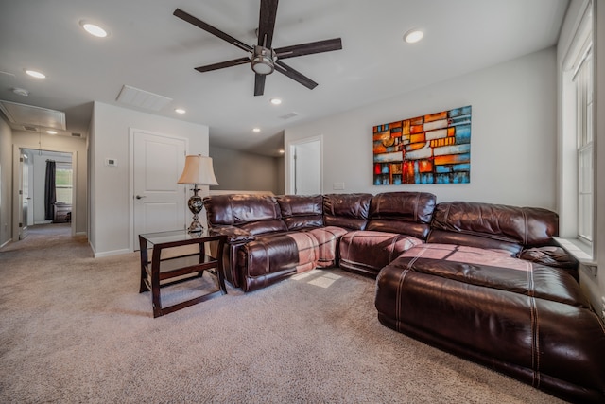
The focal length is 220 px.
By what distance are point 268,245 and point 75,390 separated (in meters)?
1.48

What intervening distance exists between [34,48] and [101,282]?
96.0 inches

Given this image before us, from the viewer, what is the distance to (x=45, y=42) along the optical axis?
212 cm

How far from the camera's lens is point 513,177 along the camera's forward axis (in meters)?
2.51

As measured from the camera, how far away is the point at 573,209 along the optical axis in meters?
1.99

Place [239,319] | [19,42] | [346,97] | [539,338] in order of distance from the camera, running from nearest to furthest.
[539,338], [239,319], [19,42], [346,97]

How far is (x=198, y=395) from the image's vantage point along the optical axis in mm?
1050

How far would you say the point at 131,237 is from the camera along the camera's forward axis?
380 centimetres

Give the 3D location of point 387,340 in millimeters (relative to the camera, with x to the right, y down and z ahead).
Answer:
(545, 889, 1445)

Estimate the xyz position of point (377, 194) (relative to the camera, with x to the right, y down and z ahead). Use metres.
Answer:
(1.16, -0.12, 3.46)

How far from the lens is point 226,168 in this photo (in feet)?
23.2

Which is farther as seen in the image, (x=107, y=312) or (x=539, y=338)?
(x=107, y=312)

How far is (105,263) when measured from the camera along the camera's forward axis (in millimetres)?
3141

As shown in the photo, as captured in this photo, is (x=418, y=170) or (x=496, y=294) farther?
(x=418, y=170)

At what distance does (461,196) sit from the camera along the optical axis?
2863mm

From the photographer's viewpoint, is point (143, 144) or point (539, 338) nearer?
point (539, 338)

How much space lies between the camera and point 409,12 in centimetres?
182

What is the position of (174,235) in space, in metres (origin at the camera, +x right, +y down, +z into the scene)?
(-1.25, 0.32, 2.20)

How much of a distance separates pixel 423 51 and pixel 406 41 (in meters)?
0.31

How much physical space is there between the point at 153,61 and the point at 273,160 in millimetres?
5981

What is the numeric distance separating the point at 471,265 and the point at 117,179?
4777mm

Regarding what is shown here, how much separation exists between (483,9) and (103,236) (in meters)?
5.34

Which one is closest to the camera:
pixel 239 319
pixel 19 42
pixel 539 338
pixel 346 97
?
pixel 539 338
